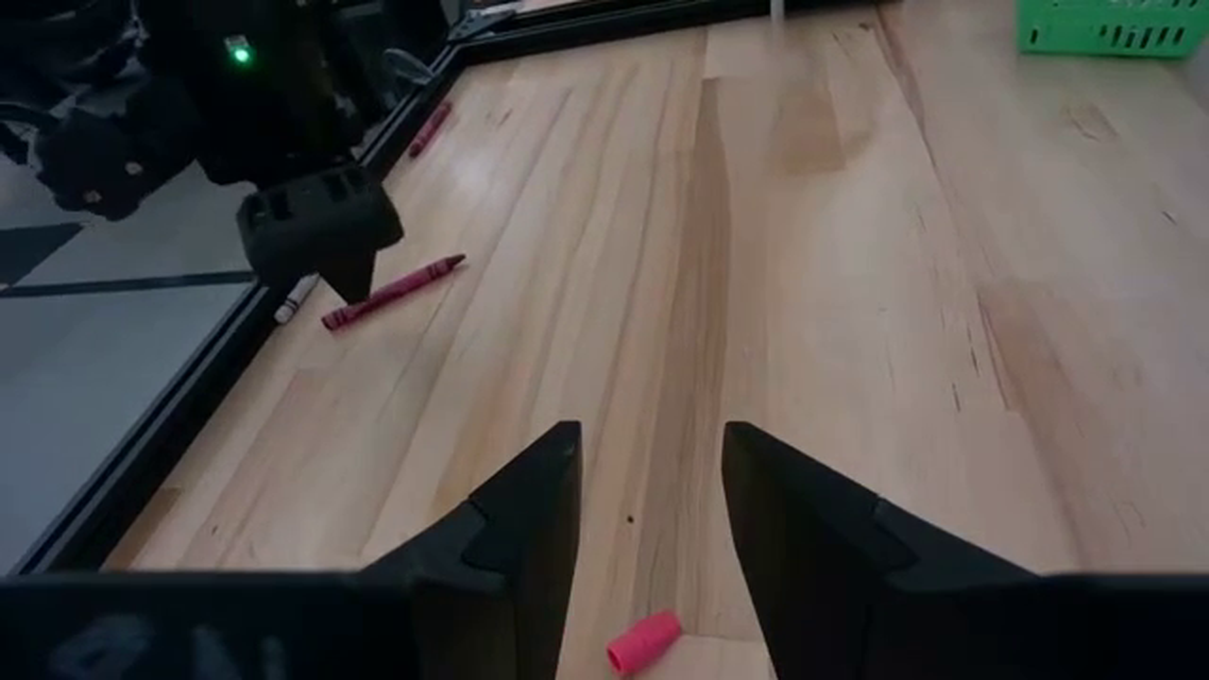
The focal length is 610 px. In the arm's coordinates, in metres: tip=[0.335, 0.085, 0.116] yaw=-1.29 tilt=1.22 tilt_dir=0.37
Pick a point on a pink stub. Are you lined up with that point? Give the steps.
Pink stub: pixel (648, 639)
Spot straight below the gripper: below the picture
Error right in the picture ≈ -0.024 m
Error up in the picture ≈ 0.016 m
Picture right, in the arm's axes = (cos(yaw), sin(yaw)) = (cos(-1.29), sin(-1.29)) = (0.277, -0.961)
Picture up, in the arm's axes = (-sin(yaw), cos(yaw)) = (0.961, 0.277)
Move = error right · picture right + error up · picture up = -0.024 · (0.277, -0.961) + 0.016 · (0.961, 0.277) = (0.009, 0.027) m
New position = tip + move = (0.335, 0.085) + (0.009, 0.027) = (0.344, 0.112) m
Distance to move = √(0.009² + 0.027²) = 0.028 m
Lined up (within 0.02 m)? 0.028 ≥ 0.02, so no
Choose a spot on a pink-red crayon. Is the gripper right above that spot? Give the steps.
Pink-red crayon: pixel (422, 276)
Spot straight below the gripper: below the picture
Error right in the picture ≈ -0.151 m
Error up in the picture ≈ 0.239 m
Picture right, in the arm's axes = (cos(yaw), sin(yaw)) = (cos(-1.29), sin(-1.29)) = (0.277, -0.961)
Picture up, in the arm's axes = (-sin(yaw), cos(yaw)) = (0.961, 0.277)
Move = error right · picture right + error up · picture up = -0.151 · (0.277, -0.961) + 0.239 · (0.961, 0.277) = (0.188, 0.211) m
New position = tip + move = (0.335, 0.085) + (0.188, 0.211) = (0.523, 0.296) m
Distance to move = √(0.188² + 0.211²) = 0.283 m
Lined up (within 0.02 m)? 0.283 ≥ 0.02, so no
